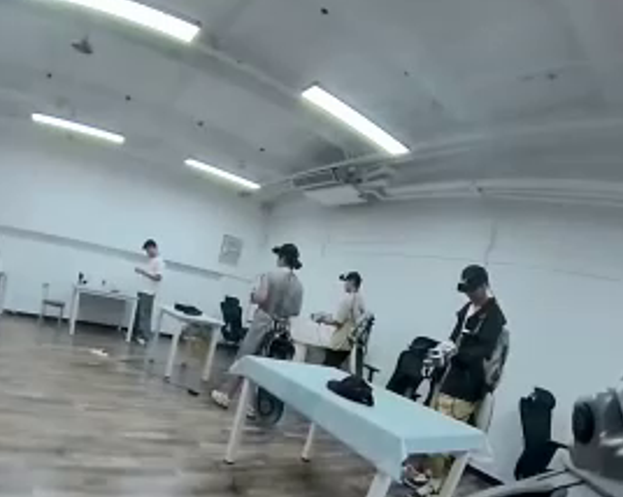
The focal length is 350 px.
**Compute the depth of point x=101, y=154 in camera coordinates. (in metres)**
about 5.713 metres

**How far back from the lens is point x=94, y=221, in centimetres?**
about 558.2 centimetres

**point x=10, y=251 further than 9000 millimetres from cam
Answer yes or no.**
no

